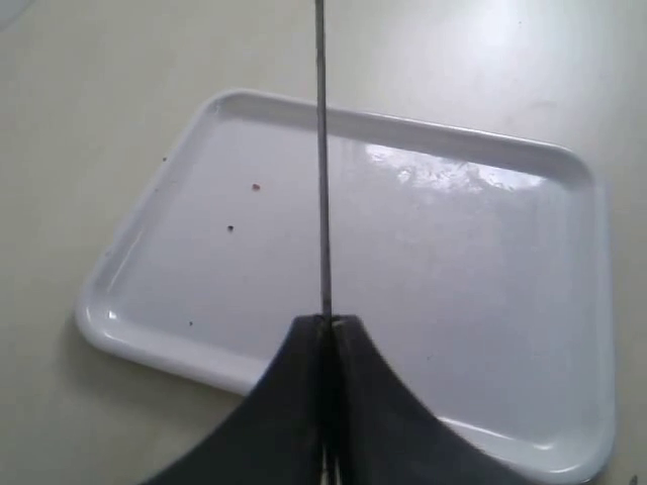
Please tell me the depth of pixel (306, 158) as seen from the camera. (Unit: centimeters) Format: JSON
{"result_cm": 31.8}
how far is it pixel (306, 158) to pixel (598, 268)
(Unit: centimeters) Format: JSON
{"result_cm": 17.6}
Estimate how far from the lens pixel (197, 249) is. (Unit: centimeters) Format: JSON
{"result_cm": 28.1}
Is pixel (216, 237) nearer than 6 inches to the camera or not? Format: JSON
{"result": false}
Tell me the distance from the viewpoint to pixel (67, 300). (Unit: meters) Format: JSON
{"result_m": 0.266}
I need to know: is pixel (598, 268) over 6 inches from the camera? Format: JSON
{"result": true}
